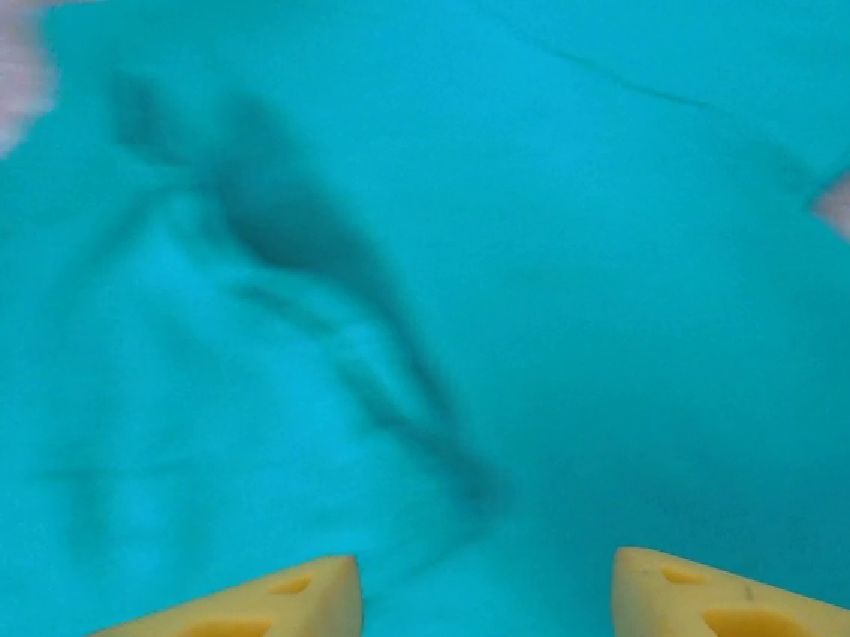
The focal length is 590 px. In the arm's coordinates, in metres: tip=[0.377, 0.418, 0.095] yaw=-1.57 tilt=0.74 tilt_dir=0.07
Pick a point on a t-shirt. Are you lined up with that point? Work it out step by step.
T-shirt: at (524, 225)
Spot straight below the gripper: (502, 563)
Error right in the picture ≈ 0.010 m
Error up in the picture ≈ 0.097 m
Picture right, in the arm's axes = (cos(yaw), sin(yaw)) = (cos(-1.57), sin(-1.57)) = (0.001, -1.000)
Picture up, in the arm's axes = (-sin(yaw), cos(yaw)) = (1.000, 0.001)
Move = error right * picture right + error up * picture up = 0.010 * (0.001, -1.000) + 0.097 * (1.000, 0.001) = (0.097, -0.010) m
New position = tip + move = (0.377, 0.418) + (0.097, -0.010) = (0.474, 0.408) m
Distance to move = sqrt(0.097^2 + (-0.010)^2) = 0.098 m
Lined up (within 0.02 m)? 0.098 >= 0.02, so no
